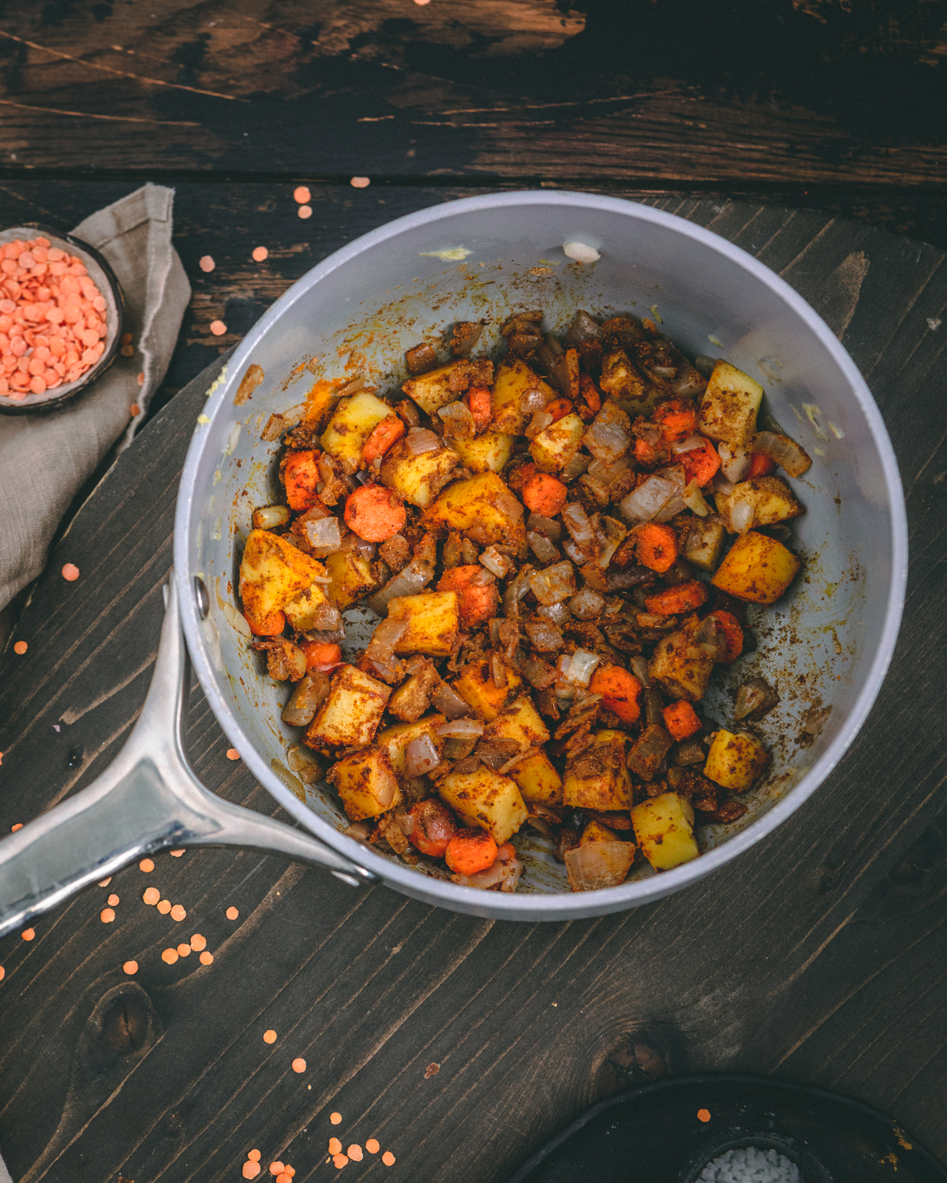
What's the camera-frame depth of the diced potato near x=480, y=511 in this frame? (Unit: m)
0.363 m.
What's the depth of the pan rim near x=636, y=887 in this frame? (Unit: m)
0.278 m.
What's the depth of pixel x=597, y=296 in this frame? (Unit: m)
0.361 m.
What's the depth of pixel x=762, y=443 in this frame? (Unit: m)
0.359 m.
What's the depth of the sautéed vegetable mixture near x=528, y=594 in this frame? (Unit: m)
0.371 m.
